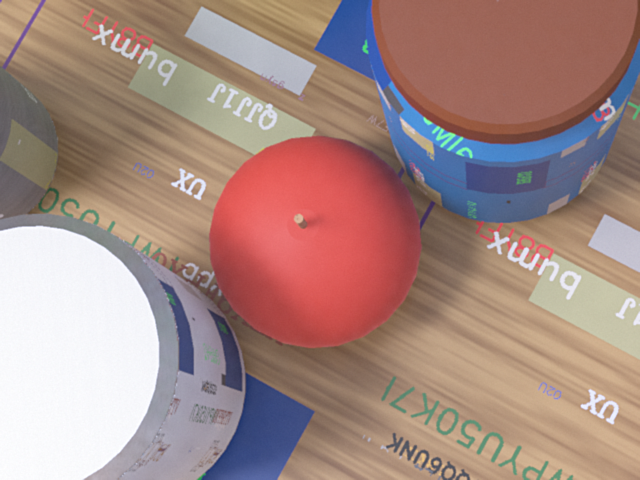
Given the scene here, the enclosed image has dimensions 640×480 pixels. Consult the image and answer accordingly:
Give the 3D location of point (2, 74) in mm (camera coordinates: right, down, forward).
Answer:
(-95, -50, 428)

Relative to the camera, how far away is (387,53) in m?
0.350

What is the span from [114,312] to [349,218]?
8.2 centimetres

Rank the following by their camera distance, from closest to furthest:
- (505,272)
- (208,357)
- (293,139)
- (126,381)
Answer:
(126,381)
(208,357)
(293,139)
(505,272)

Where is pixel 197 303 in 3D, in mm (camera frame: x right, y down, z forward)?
(-35, 18, 406)

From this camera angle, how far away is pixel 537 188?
1.315ft

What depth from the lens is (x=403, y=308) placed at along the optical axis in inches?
17.91

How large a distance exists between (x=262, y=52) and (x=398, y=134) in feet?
0.301

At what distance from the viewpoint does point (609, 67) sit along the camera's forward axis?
0.342m

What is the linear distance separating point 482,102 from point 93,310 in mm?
108

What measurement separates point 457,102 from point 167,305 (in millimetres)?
87

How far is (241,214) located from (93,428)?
0.088 m

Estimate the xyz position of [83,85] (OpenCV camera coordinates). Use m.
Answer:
(-0.079, -0.052, 0.479)

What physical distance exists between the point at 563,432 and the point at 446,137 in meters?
0.126

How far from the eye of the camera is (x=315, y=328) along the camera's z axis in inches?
16.23

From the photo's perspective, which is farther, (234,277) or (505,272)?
(505,272)

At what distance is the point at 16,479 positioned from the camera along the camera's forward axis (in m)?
0.348

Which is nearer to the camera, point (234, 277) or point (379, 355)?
point (234, 277)

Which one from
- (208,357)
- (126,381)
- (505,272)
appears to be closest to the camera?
(126,381)

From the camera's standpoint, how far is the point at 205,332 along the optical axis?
395 millimetres

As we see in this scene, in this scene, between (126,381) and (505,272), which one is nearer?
(126,381)

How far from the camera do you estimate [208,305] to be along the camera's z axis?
430 millimetres

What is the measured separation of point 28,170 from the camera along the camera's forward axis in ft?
1.470
